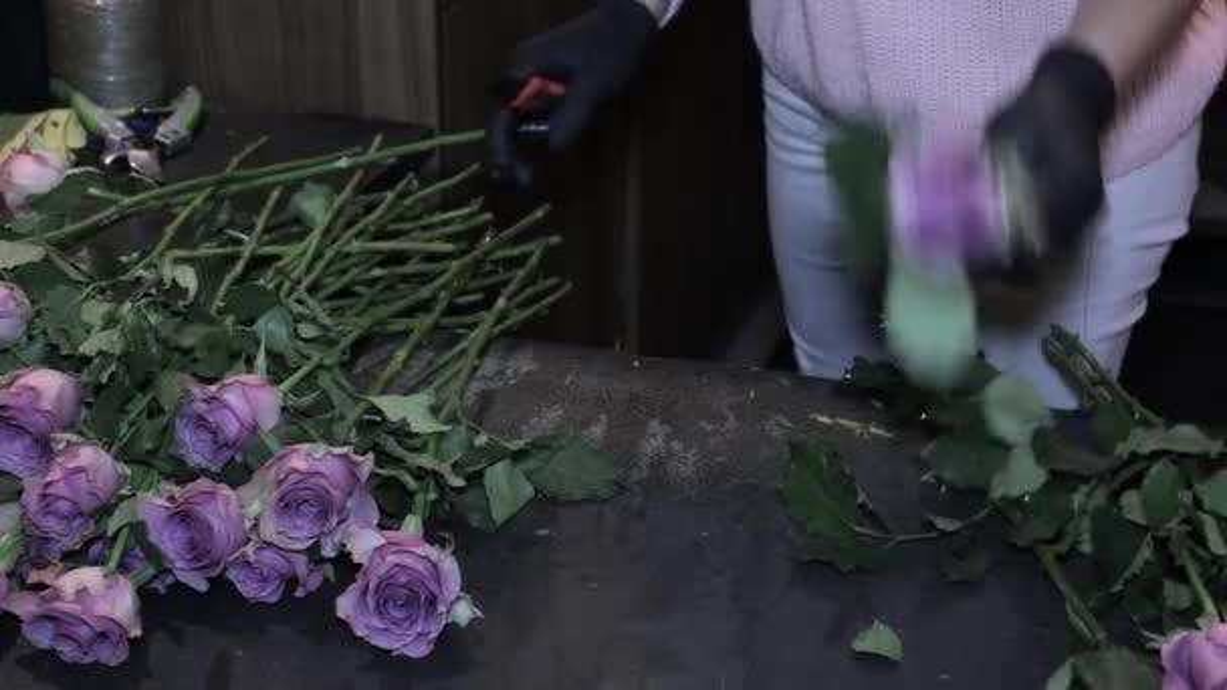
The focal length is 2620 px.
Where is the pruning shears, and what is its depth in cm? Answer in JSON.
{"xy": [138, 130], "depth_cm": 240.0}
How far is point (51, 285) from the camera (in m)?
1.817
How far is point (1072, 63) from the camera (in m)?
1.755
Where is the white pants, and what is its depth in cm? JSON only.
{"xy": [1004, 325], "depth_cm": 217.6}
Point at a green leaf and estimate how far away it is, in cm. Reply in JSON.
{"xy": [931, 323], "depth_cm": 168.4}
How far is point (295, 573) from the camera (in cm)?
170.5
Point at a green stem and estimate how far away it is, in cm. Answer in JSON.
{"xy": [253, 180], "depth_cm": 197.9}
